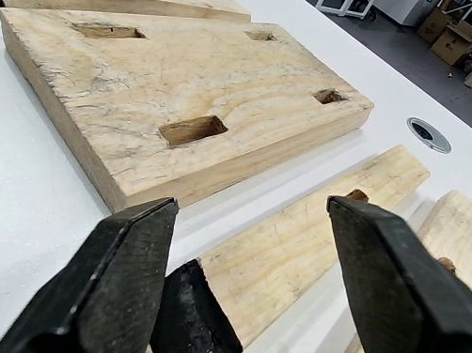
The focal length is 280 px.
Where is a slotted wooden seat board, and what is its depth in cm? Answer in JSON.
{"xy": [177, 108], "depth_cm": 15.3}
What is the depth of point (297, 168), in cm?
20.6
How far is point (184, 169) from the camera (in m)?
0.128
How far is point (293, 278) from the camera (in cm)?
12.1
